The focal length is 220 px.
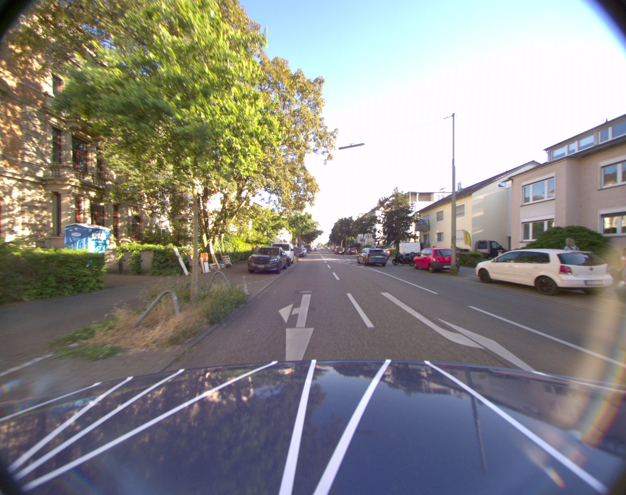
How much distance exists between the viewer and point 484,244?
24623 mm

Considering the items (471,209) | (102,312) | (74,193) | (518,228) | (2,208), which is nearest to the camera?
(102,312)

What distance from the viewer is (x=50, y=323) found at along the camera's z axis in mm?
4712

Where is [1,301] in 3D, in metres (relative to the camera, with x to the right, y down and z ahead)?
(-7.25, 1.19, 5.09)

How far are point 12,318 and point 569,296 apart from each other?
15.5m

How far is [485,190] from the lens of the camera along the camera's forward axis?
26.0 m

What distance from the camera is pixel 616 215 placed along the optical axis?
13.6 m

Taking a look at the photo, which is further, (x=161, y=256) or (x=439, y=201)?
(x=439, y=201)

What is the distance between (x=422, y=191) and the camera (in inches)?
1706

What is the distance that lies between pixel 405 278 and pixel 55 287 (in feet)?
42.7

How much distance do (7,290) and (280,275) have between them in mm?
9377

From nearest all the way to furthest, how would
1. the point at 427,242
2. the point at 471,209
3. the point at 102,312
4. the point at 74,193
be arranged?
the point at 102,312 → the point at 74,193 → the point at 471,209 → the point at 427,242

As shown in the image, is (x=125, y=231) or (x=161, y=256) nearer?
(x=161, y=256)

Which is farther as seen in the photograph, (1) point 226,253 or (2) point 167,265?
(1) point 226,253

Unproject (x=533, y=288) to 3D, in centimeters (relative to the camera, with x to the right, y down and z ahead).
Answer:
(743, 129, 744)

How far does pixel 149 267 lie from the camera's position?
11.0 m

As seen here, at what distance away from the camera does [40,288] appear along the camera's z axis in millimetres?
5748

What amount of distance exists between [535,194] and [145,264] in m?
29.5

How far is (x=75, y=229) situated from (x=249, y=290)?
974cm

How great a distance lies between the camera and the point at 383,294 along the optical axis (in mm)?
7519

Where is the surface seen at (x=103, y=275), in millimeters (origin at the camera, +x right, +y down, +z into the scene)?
(-7122, 875, 7434)

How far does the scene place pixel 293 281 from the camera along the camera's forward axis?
10.8 meters

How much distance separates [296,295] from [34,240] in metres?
14.1
